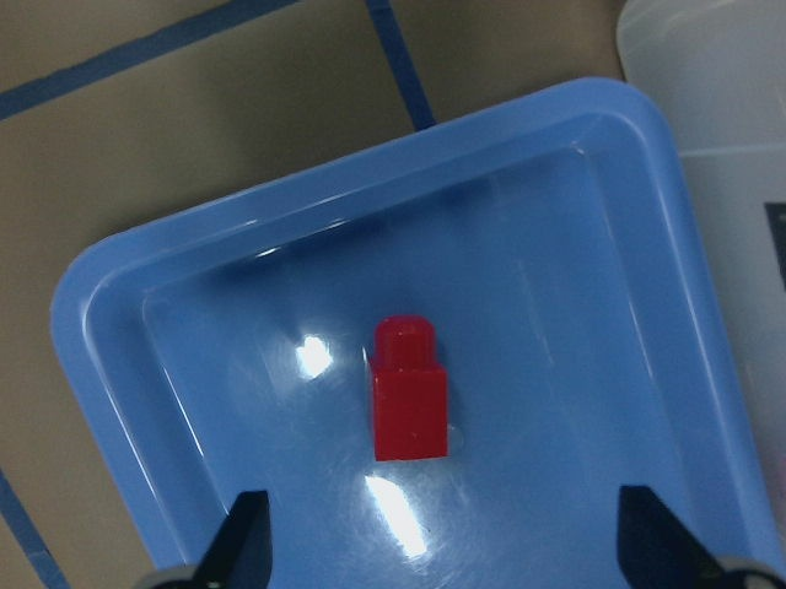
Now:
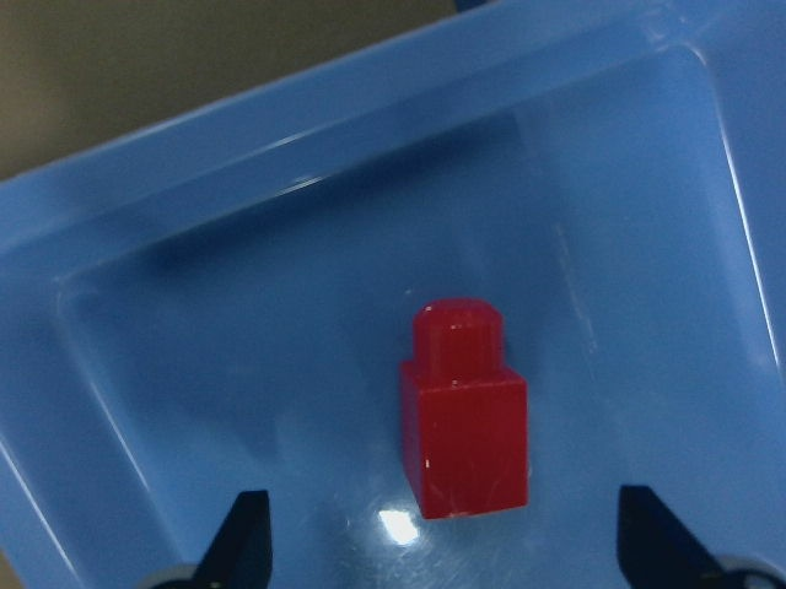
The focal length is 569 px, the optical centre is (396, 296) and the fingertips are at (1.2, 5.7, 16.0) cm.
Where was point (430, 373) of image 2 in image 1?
[384, 364]
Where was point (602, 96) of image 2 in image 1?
[514, 180]
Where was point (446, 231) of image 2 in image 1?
[401, 268]
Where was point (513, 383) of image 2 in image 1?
[439, 372]
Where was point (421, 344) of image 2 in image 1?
[379, 344]
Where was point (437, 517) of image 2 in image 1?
[385, 460]
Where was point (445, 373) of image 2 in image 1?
[394, 365]
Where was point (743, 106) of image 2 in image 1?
[614, 188]
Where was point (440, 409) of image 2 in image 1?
[389, 389]
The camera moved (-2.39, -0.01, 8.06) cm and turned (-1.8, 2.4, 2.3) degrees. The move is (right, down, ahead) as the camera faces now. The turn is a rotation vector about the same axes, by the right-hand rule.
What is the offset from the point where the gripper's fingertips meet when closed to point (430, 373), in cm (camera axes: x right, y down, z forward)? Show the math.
In image 1: (384, 364)
Lens distortion: small
Corrected for the turn = (384, 364) rotated by (1.8, -2.4, -2.3) degrees = (363, 347)
Shift in x = 363 − 430 = -67 px
Pixels from centre = 363 − 396 = -33 px
Depth = (focal length × move right − pixels from centre × move ahead) ÷ shift = (569 × (-2.39) − (-33) × 8.06) ÷ (-67) = (-1359.91 − (-265.98)) ÷ (-67) = -1093.93 ÷ (-67) = 16.3 cm
Right of the camera = (x − centre x) × depth ÷ focal length = (430 − 396) × 16.3 ÷ 569 = 1.0 cm
Down from the camera = (y − centre y) × depth ÷ focal length = (373 − 296) × 16.3 ÷ 569 = 2.2 cm
Offset = (right, down, depth) − fingertips = (1.0, 2.2, 16.3) − (1.2, 5.7, 16.0) = (-0.2, -3.5, 0.3) cm
Would closing now pinch that exact spot? no
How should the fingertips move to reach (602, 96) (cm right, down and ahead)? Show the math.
In image 1: (514, 180)
Lens distortion: small
Corrected for the turn = (514, 180) rotated by (1.8, -2.4, -2.3) degrees = (485, 158)
Shift in x = 485 − 602 = -117 px
Pixels from centre = 485 − 396 = 89 px
Depth = (focal length × move right − pixels from centre × move ahead) ÷ shift = (569 × (-2.39) − 89 × 8.06) ÷ (-117) = (-1359.91 − 717.34) ÷ (-117) = -2077.25 ÷ (-117) = 17.8 cm
Right of the camera = (x − centre x) × depth ÷ focal length = (602 − 396) × 17.8 ÷ 569 = 6.4 cm
Down from the camera = (y − centre y) × depth ÷ focal length = (96 − 296) × 17.8 ÷ 569 = -6.3 cm
Offset = (right, down, depth) − fingertips = (6.4, -6.3, 17.8) − (1.2, 5.7, 16.0) = (5.2, -12.0, 1.8) cm
Would closing now pinch that exact spot? no
